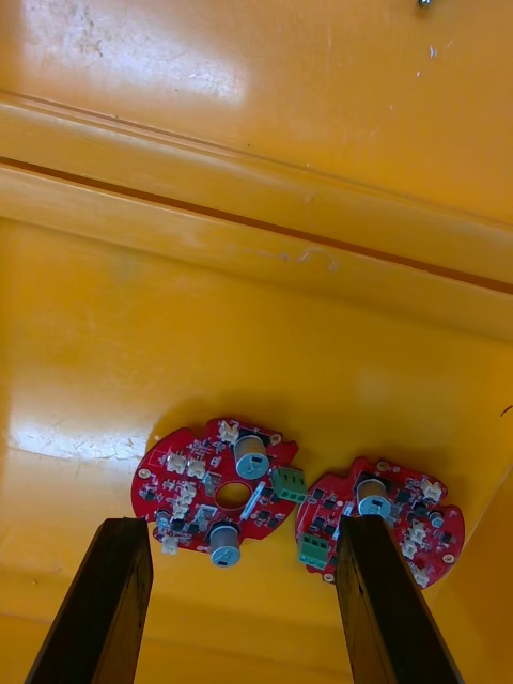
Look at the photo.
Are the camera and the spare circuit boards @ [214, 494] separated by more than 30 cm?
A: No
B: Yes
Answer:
A
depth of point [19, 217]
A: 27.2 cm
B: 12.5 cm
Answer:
B
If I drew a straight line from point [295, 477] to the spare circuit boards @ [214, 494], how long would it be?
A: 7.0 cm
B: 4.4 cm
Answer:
B
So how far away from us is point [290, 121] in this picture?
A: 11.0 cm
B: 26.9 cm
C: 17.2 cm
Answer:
C
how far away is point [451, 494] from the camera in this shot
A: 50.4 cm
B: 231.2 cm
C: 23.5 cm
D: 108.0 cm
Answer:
C
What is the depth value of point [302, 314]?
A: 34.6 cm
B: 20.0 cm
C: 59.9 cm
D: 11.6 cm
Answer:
B
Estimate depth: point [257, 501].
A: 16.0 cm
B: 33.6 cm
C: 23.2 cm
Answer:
C
